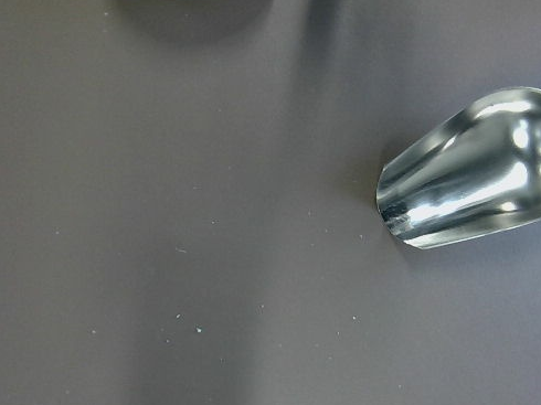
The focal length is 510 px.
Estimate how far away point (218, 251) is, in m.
0.396
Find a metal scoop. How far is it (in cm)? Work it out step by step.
Location: (504, 163)
Edge pixels: (497, 91), (540, 218)
Span in the image = √((540 − 497)² + (218 − 91)²) = 134 px
Real span ≈ 9.9 cm
Depth = focal length × real span / span in the image = 510 × 9.9 / 134 = 37.7 cm
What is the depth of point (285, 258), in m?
0.396
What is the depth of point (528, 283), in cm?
39.5
